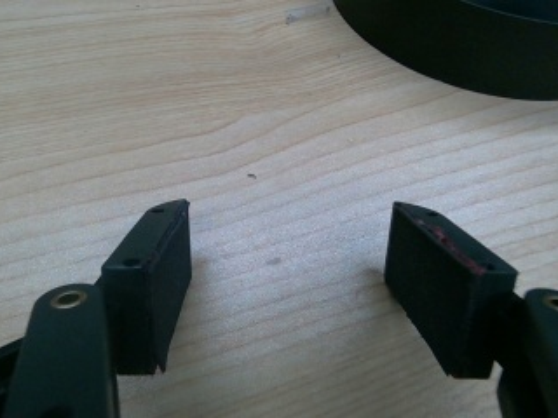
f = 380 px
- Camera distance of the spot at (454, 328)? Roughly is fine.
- Roughly 7 cm from the viewpoint.
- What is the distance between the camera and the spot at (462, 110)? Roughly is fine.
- 15 cm.
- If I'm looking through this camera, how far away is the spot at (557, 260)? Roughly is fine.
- That's 12 cm.
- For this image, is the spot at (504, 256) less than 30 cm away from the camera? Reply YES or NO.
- YES
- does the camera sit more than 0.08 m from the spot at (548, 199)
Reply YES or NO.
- YES
